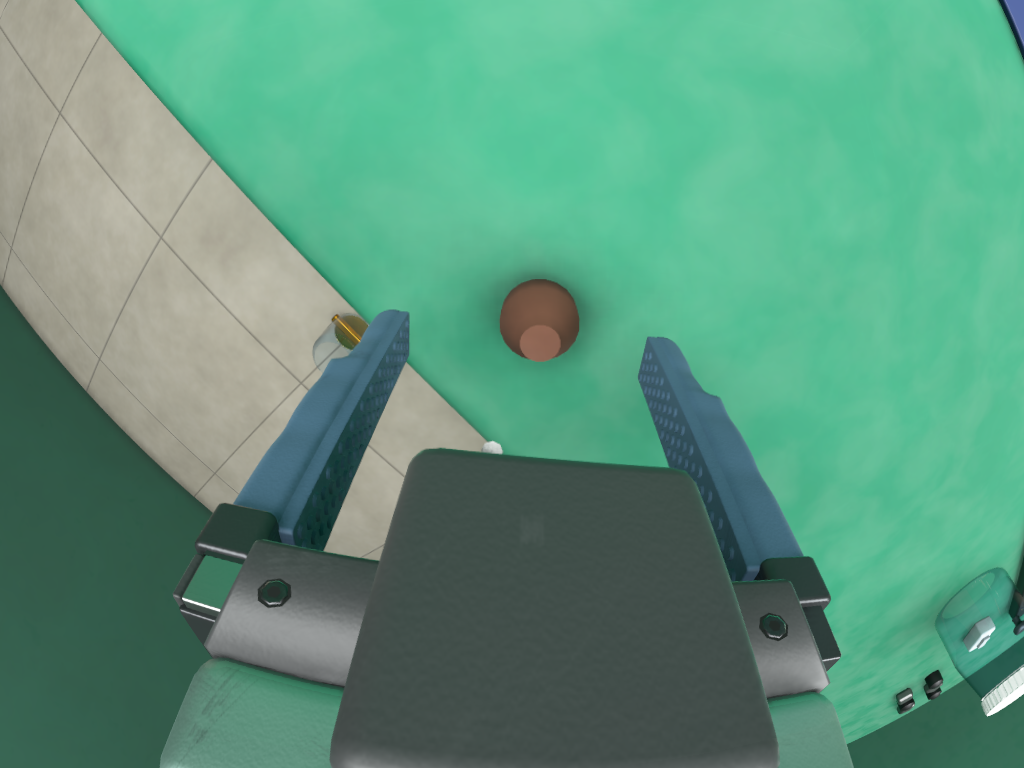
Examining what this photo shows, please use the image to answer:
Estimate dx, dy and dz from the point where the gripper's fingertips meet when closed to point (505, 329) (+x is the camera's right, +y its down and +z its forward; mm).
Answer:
(-8, -6, 12)

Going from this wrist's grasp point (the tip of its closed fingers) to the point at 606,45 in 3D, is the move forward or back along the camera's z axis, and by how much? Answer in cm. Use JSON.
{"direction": "back", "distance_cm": 2.3}

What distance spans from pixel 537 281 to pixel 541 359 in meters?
0.03

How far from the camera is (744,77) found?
14.6cm

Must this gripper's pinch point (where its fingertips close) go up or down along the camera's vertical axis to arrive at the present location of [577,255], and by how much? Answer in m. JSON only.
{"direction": "up", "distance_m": 0.036}

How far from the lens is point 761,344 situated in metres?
0.20

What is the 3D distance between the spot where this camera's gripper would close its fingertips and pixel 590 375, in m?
0.05

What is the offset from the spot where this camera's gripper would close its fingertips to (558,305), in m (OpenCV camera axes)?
(0.011, -0.014, 0.005)

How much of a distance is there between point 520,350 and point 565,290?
0.03 metres

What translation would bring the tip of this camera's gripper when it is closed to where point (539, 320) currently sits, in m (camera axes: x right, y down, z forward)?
(0.004, -0.008, -0.001)

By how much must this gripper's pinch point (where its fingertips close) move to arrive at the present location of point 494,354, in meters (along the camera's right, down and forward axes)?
(-0.013, 0.001, 0.041)

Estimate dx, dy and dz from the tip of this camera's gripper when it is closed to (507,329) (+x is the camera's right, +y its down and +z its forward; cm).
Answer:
(-0.7, -0.6, 1.0)

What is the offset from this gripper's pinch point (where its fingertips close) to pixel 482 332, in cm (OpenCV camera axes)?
(-1.7, -0.8, 3.6)

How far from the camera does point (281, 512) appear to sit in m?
0.08

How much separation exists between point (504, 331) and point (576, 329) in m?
0.03

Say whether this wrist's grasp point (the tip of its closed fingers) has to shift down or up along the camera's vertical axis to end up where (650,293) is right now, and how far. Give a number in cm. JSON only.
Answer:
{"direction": "up", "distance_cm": 2.3}

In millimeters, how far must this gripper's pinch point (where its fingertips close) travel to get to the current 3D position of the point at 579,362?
48

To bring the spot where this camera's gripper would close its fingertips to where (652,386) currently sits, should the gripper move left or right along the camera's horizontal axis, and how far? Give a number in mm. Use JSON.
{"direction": "right", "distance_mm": 40}

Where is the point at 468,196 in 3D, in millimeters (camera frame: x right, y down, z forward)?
(-16, -71, 176)

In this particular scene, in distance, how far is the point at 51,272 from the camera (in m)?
0.94
